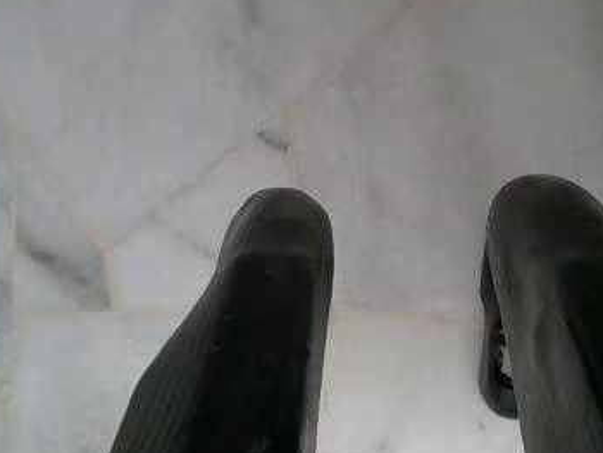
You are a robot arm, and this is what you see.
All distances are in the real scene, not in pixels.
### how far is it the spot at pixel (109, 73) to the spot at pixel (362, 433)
roughly 413 millimeters

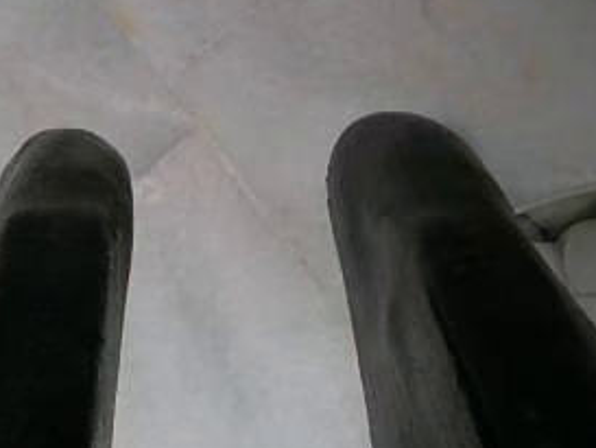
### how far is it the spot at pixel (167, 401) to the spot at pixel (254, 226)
roughly 144 millimeters

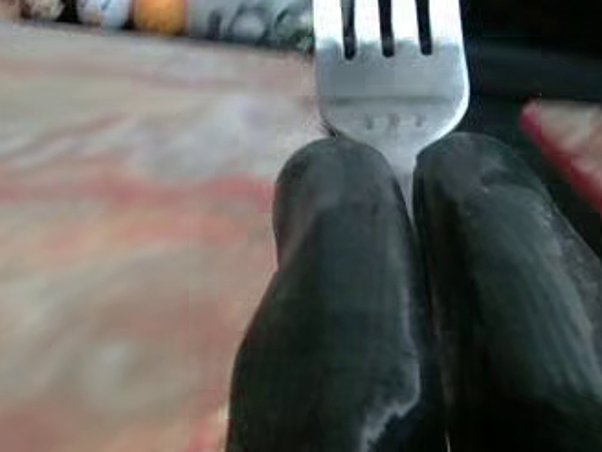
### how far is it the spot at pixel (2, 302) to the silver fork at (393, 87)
roughly 288 millimeters

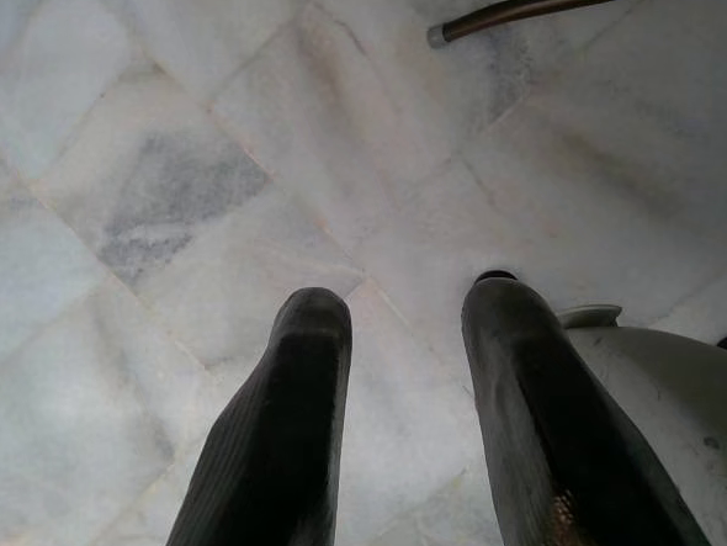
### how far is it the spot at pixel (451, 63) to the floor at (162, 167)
roughly 403 millimeters

